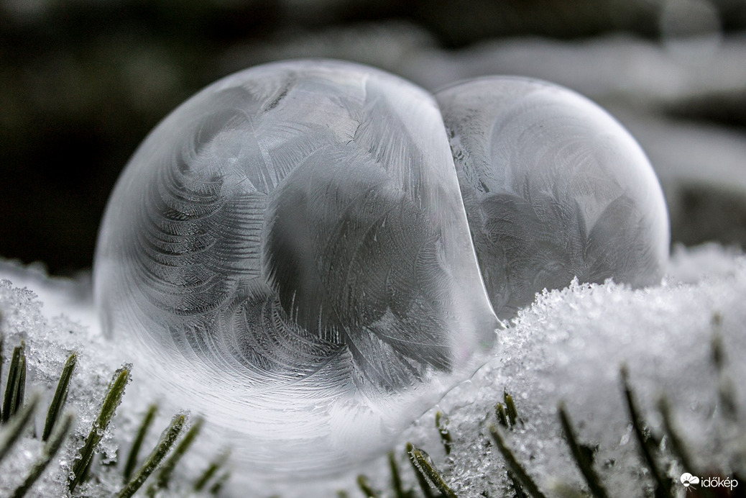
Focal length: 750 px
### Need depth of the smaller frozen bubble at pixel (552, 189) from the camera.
9.6cm.

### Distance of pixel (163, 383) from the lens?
9.8cm.

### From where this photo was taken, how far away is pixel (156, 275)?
9.4cm.

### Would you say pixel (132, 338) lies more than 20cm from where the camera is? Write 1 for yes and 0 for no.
0

